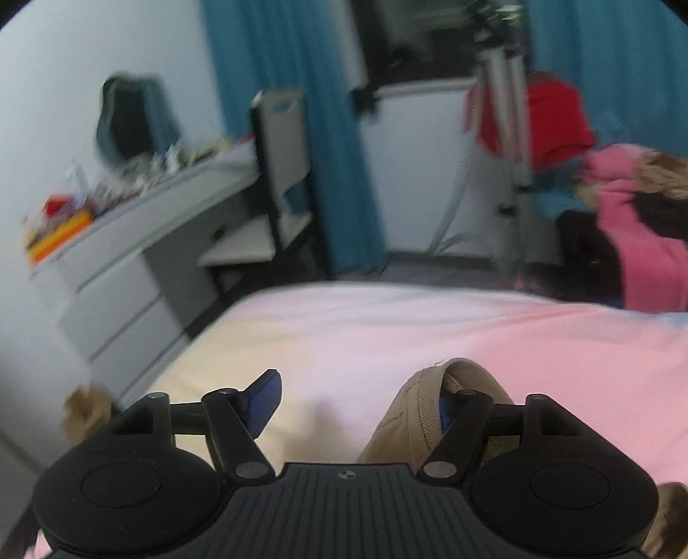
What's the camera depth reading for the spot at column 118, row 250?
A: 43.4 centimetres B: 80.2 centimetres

B

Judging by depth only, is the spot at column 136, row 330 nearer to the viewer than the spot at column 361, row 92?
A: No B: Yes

B

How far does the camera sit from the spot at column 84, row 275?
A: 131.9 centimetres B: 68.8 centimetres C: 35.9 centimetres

B

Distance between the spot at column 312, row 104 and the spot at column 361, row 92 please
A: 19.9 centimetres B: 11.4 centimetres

A

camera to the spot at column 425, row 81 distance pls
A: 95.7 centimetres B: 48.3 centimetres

A

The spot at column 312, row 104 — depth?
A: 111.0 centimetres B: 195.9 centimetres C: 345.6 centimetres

A

